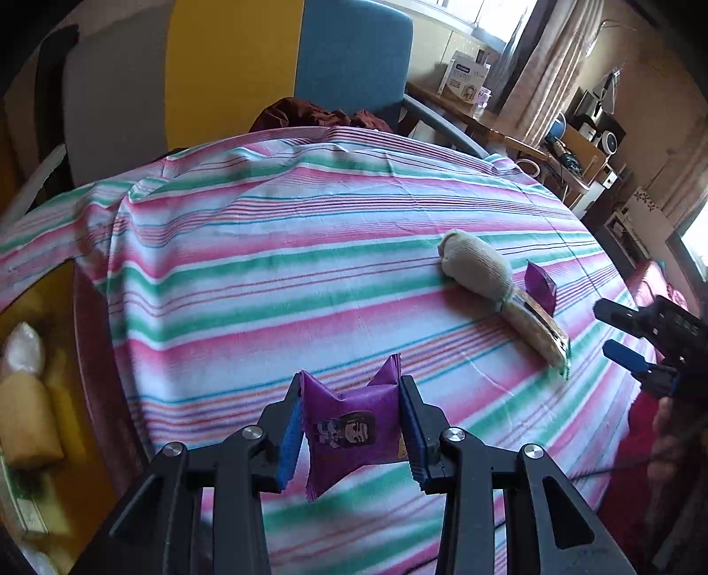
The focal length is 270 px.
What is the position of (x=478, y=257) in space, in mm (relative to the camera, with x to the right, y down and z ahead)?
(113, -47, 222)

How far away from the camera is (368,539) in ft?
0.384

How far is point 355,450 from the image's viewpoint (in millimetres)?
95

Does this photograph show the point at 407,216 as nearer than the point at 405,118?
Yes

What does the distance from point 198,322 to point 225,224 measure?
0.100 metres

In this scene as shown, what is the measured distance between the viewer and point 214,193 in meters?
0.237

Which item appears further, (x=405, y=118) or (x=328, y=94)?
(x=405, y=118)

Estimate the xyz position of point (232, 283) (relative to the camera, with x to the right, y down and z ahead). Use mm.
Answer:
(-91, -20, 191)

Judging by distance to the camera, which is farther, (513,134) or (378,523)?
(513,134)

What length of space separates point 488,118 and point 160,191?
4.078 ft

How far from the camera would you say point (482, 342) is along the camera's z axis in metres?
0.219

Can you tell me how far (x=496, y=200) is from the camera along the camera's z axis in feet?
1.258

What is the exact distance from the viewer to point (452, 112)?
732mm

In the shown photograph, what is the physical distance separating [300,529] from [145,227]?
11.18 inches

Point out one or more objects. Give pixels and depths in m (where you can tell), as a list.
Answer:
- striped tablecloth (309, 248): 0.228 m
- clear-wrapped snack bar (538, 334)
- purple snack packet (349, 431): 0.096 m
- rolled beige sock (476, 266): 0.222 m

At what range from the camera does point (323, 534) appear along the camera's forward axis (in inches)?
4.52

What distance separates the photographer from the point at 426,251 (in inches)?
10.42

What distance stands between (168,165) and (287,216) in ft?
0.832
